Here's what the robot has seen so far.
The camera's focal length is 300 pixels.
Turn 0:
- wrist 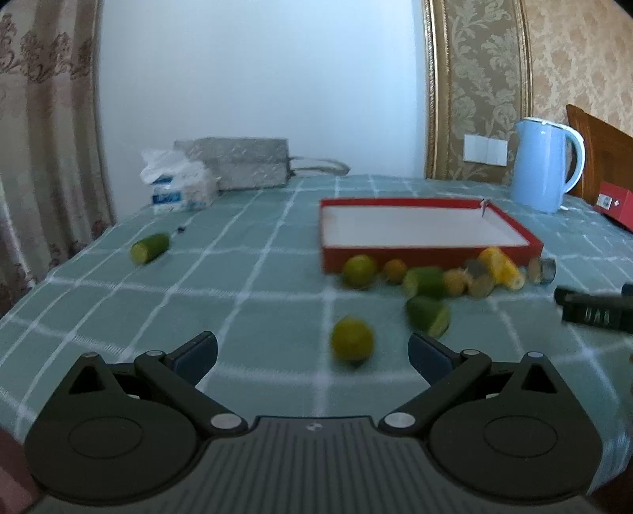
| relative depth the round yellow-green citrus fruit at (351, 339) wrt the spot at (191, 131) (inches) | -28 |
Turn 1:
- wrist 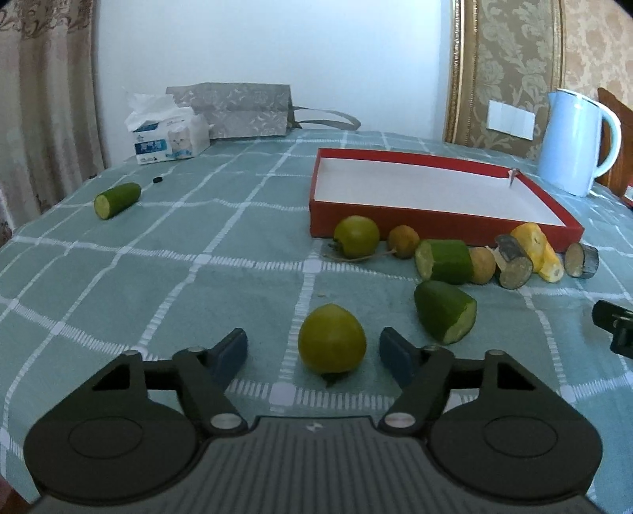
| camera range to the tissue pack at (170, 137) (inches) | 18 |
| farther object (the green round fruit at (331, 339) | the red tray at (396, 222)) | red tray |
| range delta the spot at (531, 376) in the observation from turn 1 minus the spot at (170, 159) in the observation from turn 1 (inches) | -17 |
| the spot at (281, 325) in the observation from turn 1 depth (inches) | 7 |
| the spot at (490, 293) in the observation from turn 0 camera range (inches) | 11 |
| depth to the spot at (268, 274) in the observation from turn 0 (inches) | 14 |
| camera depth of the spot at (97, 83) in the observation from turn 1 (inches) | 30 |
